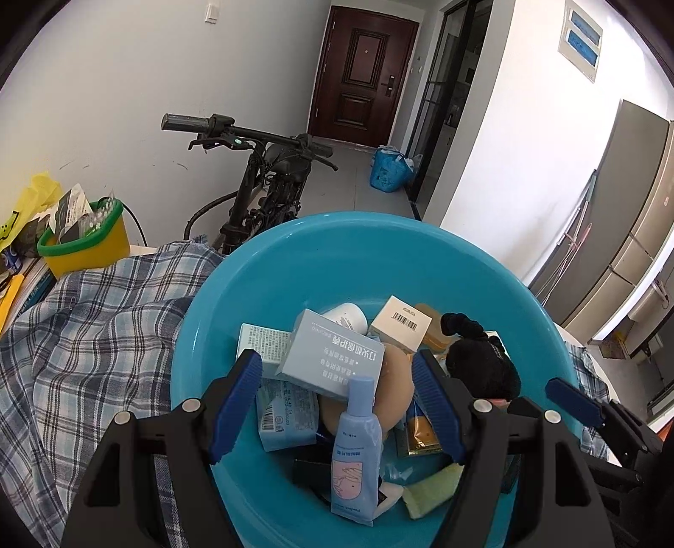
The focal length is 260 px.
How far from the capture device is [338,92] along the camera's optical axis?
121.81 inches

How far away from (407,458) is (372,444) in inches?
3.49

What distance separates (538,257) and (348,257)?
6.151ft

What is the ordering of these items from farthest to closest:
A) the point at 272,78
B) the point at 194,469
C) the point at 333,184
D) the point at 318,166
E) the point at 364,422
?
the point at 318,166 → the point at 333,184 → the point at 272,78 → the point at 364,422 → the point at 194,469

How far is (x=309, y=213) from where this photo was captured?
191.2 cm

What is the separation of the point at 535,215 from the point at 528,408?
1697 millimetres

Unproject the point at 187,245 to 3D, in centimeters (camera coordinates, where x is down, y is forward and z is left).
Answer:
(-3.9, 30.3, 19.8)

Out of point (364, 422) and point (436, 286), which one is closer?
point (364, 422)

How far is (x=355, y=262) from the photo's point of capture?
0.285m

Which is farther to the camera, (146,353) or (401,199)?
(401,199)

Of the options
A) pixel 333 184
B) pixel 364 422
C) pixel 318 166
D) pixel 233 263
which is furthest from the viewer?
pixel 318 166

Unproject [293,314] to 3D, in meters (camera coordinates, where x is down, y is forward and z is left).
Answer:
(0.040, 0.254, 0.043)

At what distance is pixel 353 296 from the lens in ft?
0.974

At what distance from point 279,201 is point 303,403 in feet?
3.301

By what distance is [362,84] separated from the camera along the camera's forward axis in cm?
297.6

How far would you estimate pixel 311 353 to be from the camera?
0.155m

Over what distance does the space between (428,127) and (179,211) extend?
7.328ft

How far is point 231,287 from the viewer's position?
0.181 metres

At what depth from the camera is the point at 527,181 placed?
114.2 centimetres

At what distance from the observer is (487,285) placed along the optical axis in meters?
0.270

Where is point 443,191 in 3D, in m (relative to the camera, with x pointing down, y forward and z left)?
(-0.503, 1.434, -0.642)

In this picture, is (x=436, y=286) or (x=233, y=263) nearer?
(x=233, y=263)

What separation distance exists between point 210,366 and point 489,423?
14.7 cm
